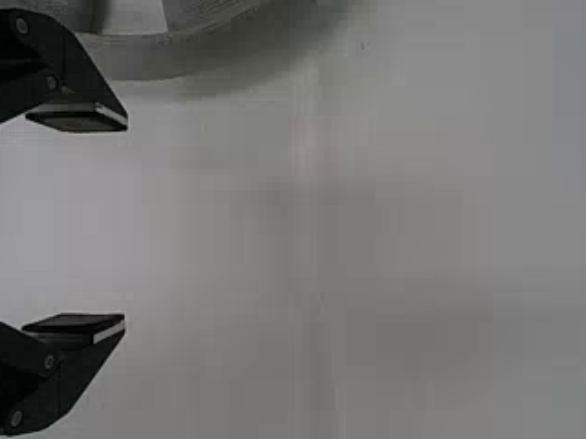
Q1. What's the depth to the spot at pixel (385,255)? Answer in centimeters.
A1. 26.6 centimeters

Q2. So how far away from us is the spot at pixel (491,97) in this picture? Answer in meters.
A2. 0.272 meters

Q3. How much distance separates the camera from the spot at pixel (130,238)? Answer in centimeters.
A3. 25.6 centimeters

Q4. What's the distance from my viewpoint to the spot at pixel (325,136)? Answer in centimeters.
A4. 26.3 centimeters

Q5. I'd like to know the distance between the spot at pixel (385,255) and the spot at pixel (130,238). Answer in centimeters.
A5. 16.8 centimeters

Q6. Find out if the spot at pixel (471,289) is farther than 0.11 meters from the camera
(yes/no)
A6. yes

